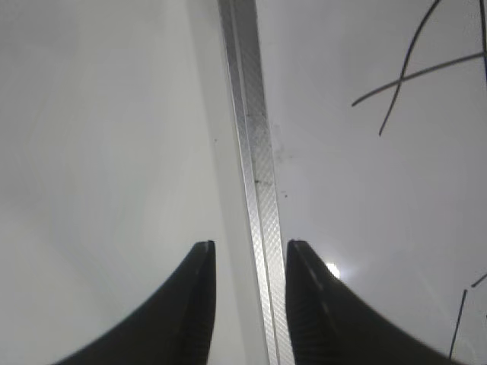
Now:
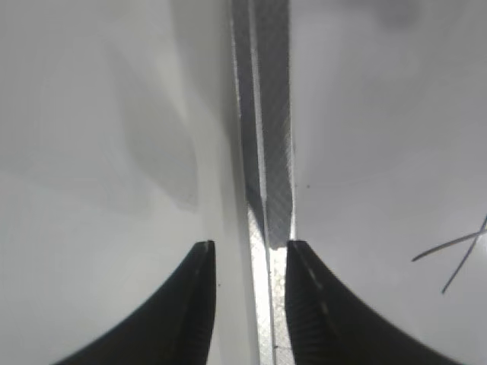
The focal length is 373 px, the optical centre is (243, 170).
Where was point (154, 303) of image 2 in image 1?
on the gripper
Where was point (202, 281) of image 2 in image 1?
on the gripper
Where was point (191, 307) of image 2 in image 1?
on the gripper
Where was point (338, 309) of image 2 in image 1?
on the gripper
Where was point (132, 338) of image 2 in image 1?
on the gripper
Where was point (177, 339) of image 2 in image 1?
on the gripper
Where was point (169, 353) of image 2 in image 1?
on the gripper
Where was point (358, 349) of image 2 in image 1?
on the gripper
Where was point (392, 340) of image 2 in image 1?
on the gripper
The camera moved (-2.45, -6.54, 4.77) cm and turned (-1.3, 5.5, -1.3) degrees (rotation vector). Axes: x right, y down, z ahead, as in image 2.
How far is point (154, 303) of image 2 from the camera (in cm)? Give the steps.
Match in image 1: it moves with the camera, so can't triangulate
Estimated depth ≈ 8.1 cm
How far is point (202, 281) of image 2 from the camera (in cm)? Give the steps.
Match in image 1: it moves with the camera, so can't triangulate
Estimated depth ≈ 9.3 cm
